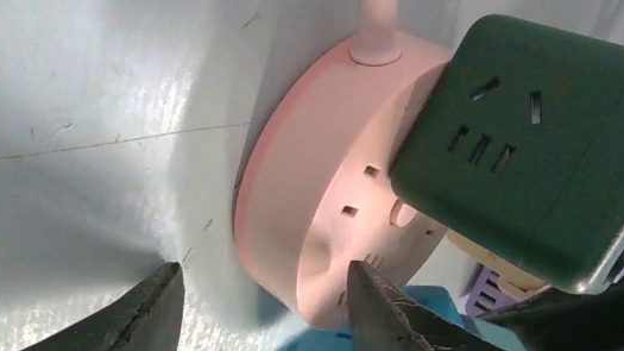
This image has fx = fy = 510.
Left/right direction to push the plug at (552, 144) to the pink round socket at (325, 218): left.
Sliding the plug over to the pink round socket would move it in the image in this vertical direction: down.
